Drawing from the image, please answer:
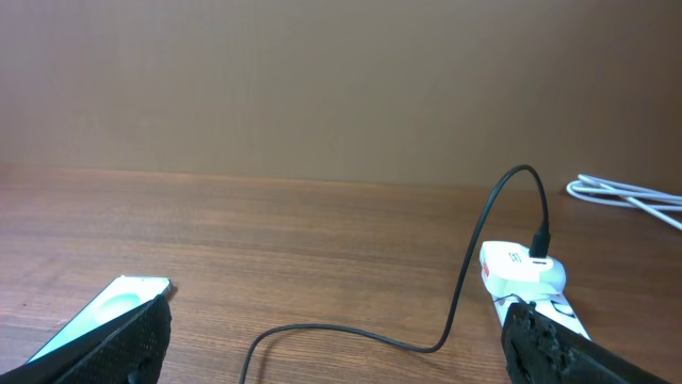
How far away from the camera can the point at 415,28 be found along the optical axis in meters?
0.529

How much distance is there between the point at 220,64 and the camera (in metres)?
0.589

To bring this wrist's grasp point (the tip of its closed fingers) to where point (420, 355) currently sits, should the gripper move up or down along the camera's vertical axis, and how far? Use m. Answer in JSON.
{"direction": "down", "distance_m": 0.111}

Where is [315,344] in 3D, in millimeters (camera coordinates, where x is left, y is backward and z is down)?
(20, -316, 140)

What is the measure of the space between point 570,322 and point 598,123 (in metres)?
0.400

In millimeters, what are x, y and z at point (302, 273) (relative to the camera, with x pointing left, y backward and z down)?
(42, -408, 97)

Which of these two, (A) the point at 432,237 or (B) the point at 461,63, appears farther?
(B) the point at 461,63

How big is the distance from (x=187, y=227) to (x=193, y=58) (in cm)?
29.6

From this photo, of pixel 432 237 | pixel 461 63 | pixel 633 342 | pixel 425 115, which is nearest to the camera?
pixel 633 342

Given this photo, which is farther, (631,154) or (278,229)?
(631,154)

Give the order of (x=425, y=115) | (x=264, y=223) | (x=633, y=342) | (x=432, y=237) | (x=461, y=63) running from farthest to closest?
(x=425, y=115)
(x=461, y=63)
(x=264, y=223)
(x=432, y=237)
(x=633, y=342)

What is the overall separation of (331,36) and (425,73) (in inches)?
6.34

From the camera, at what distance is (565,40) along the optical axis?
51.2 cm

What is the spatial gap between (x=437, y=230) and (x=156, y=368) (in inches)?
17.62

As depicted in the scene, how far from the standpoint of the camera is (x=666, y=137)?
0.554 m

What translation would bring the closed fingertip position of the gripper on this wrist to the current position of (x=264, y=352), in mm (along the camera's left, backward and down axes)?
(65, -213, 109)

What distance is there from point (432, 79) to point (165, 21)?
450 mm

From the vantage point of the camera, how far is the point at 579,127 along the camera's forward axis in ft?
1.853

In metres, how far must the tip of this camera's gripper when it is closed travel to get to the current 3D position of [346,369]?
0.229

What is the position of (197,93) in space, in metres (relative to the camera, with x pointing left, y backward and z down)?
(0.250, -0.616, -0.175)

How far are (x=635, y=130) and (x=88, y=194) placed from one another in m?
0.928

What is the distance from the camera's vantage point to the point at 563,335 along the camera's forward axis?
0.073 m

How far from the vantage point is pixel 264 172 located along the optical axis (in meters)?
0.668

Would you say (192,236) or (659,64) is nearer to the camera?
(192,236)

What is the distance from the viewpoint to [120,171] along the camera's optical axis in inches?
27.58

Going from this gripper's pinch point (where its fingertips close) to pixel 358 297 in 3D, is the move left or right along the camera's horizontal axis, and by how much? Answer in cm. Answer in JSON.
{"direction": "right", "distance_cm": 2.3}

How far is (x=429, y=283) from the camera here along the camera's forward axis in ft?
1.287
